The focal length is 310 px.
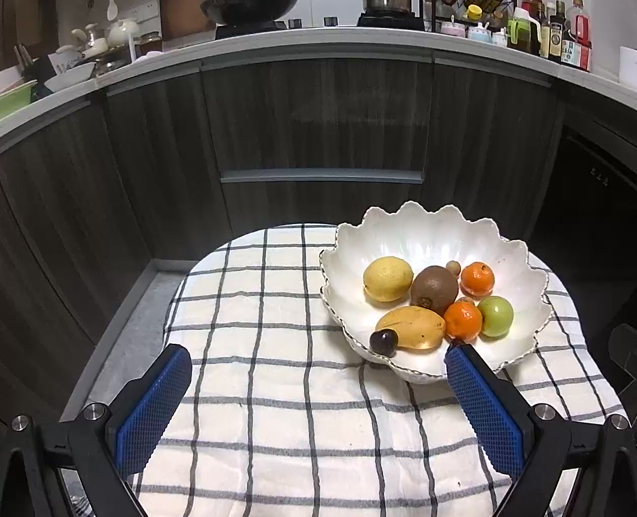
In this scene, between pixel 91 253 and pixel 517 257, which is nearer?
pixel 517 257

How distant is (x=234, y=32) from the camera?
77.4cm

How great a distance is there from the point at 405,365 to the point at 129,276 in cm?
104.0

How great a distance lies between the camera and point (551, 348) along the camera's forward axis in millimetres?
306

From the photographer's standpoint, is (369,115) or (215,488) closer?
(215,488)

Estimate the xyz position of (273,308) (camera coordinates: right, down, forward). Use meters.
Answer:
(-0.058, 0.064, 0.395)

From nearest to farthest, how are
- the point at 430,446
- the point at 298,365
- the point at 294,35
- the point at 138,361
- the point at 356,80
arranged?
the point at 430,446 < the point at 298,365 < the point at 294,35 < the point at 356,80 < the point at 138,361

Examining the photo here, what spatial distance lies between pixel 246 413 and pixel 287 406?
43 millimetres

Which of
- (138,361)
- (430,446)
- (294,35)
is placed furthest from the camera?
(138,361)

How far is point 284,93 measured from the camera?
27.94 inches

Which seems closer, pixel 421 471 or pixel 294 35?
pixel 421 471

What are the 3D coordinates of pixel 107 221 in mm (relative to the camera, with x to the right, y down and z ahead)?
(-694, -122, 847)

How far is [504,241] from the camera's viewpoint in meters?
0.384

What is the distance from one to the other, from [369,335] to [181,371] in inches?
10.53

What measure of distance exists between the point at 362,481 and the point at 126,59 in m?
1.532

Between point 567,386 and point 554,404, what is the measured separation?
36mm

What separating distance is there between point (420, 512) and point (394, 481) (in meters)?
0.040

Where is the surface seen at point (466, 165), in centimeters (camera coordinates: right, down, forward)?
(41.4, -26.2, 77.5)

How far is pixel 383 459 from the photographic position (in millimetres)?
239

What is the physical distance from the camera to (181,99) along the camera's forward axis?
28.40 inches

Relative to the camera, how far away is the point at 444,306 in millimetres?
334

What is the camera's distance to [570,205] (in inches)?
24.64

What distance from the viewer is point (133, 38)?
0.897 meters
